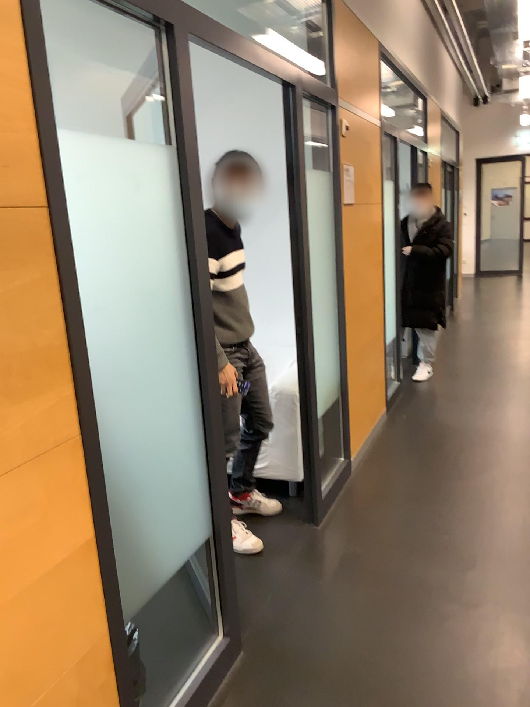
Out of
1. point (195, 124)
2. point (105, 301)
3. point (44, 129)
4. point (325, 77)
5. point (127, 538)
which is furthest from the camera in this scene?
point (195, 124)

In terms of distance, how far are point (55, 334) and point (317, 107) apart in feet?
7.65

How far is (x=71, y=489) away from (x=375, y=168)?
340cm

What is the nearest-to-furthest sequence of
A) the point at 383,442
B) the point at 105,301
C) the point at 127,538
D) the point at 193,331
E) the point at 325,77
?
1. the point at 105,301
2. the point at 127,538
3. the point at 193,331
4. the point at 325,77
5. the point at 383,442

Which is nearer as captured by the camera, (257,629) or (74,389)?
(74,389)

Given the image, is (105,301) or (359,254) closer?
(105,301)

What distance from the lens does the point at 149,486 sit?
1642mm

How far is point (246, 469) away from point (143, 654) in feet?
3.99

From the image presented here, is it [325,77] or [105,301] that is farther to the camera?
[325,77]

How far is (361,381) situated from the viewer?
12.6ft

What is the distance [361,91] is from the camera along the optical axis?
3.77 m

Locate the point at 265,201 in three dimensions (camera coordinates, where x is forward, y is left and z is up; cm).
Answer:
(385, -1, 94)

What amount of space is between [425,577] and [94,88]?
3.78m

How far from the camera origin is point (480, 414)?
14.1 ft

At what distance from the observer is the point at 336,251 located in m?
3.32

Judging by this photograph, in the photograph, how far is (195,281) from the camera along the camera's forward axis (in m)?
1.80

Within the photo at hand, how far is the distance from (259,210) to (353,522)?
2.04 m

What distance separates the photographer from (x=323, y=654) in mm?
2066

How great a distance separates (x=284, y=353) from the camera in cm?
395

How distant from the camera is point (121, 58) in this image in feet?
13.3

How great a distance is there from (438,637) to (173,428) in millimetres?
1252

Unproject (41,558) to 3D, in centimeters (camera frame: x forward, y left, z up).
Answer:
(123, 46, -44)

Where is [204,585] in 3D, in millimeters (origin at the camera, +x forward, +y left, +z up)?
(2471, 251, -1009)
